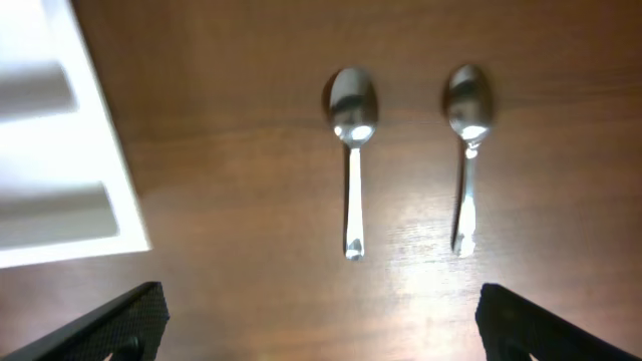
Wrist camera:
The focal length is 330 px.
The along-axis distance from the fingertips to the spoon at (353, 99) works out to 8 in.
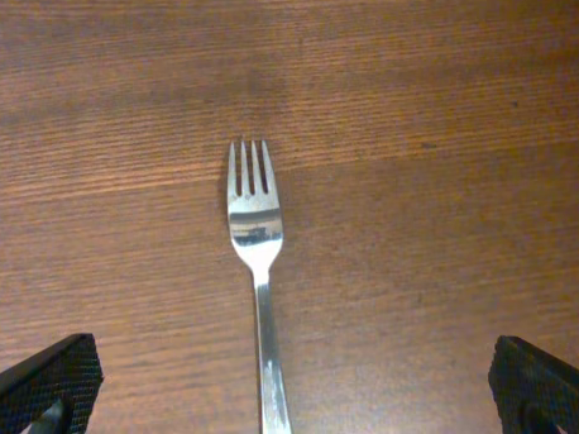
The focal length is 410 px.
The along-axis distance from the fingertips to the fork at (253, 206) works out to 4 in.
